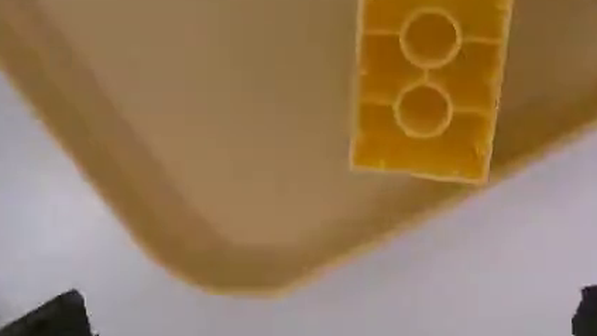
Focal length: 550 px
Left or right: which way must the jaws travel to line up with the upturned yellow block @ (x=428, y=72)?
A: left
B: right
B
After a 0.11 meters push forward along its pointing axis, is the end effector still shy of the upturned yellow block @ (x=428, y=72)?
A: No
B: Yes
A
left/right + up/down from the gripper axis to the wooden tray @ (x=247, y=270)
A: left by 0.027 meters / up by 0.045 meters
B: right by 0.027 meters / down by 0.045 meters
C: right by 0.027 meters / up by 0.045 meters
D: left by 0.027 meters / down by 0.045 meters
D
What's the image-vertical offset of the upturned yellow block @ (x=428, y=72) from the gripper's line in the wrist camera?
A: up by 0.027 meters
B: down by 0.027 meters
A
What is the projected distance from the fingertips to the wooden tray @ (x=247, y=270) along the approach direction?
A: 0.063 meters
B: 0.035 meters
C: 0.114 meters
A
